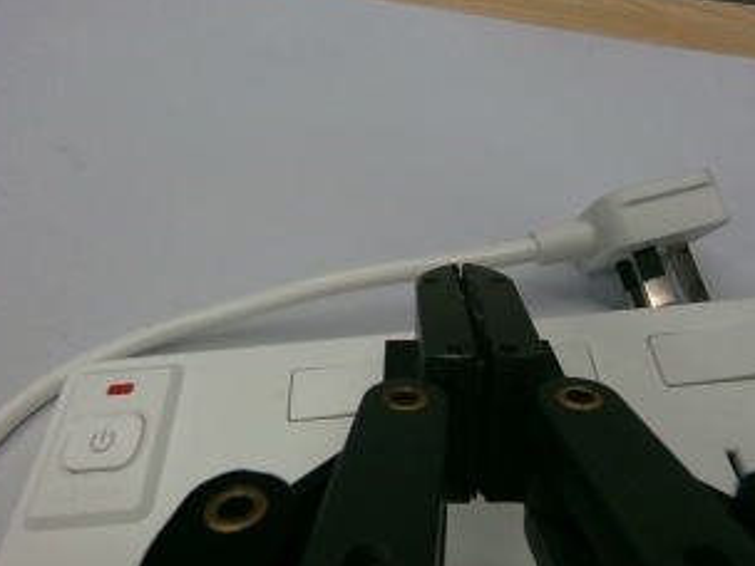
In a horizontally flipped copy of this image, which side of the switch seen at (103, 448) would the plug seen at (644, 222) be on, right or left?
left
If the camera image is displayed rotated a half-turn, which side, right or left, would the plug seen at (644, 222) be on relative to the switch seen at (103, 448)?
left
